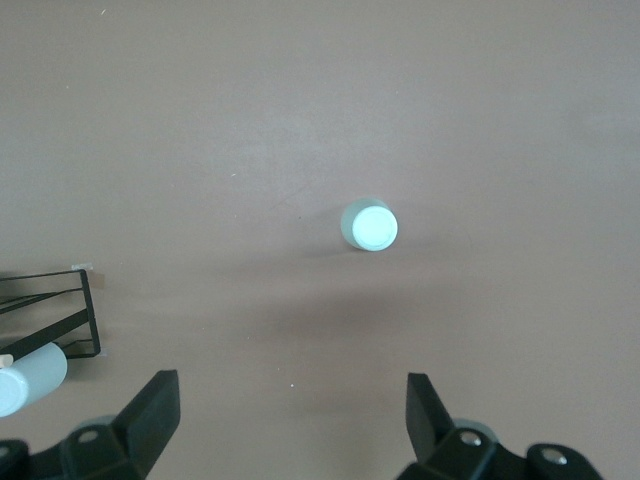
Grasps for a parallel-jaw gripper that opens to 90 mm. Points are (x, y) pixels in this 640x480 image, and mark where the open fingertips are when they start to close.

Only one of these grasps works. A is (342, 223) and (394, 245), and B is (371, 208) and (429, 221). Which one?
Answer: A

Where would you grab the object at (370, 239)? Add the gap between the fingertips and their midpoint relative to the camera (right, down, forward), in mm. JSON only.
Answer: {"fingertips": [[355, 252], [388, 201]], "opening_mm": 76, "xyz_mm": [62, -19, 489]}

